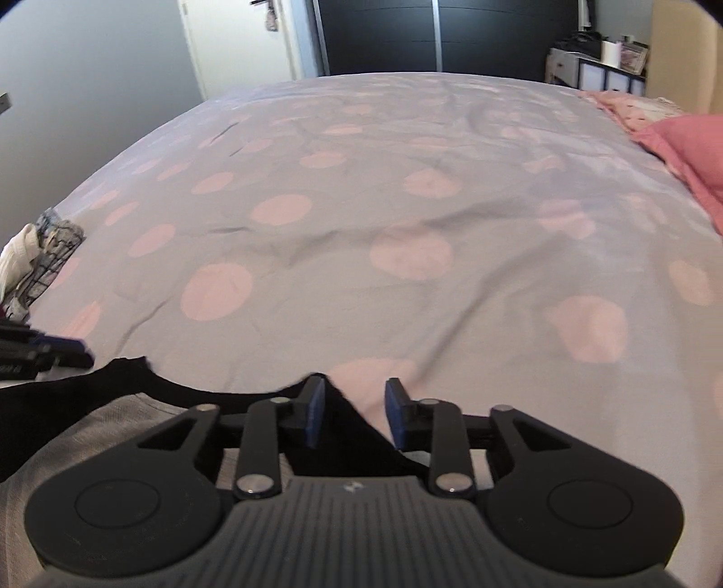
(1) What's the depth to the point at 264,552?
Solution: Somewhere near 3.9 centimetres.
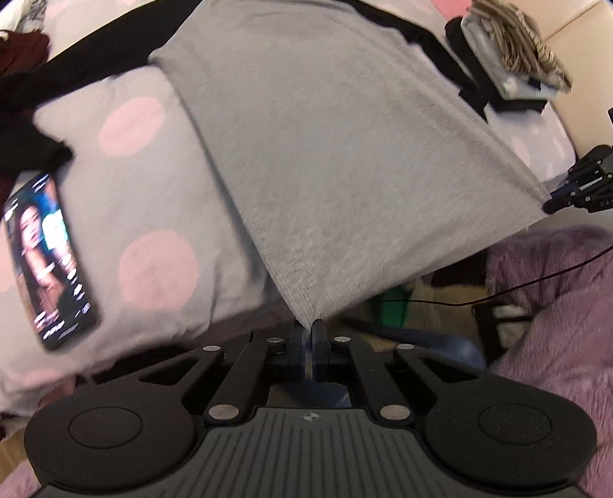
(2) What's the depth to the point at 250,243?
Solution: Somewhere near 26.1 centimetres.
